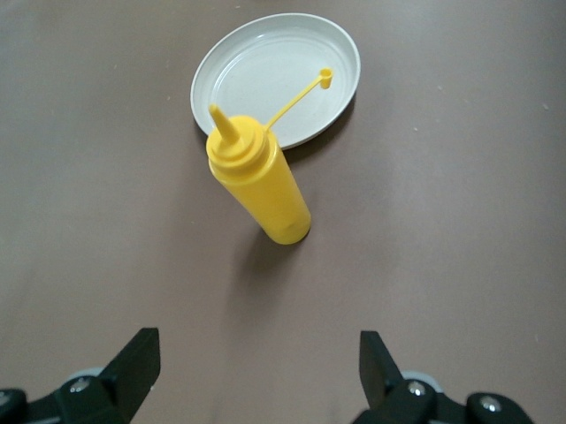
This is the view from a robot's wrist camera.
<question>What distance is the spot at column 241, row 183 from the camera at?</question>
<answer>Looks like 21.4 cm.</answer>
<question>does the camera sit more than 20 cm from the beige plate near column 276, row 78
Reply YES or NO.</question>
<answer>YES.</answer>
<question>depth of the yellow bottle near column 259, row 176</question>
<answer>Maybe 21.5 cm.</answer>
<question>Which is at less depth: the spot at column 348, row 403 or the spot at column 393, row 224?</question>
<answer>The spot at column 348, row 403 is closer.</answer>
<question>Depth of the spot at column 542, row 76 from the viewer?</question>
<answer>I'd say 34.3 cm.</answer>
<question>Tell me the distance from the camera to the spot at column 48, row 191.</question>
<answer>Maybe 42.7 cm.</answer>
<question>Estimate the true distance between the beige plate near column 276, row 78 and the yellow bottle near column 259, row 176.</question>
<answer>The distance is about 24.0 cm.</answer>
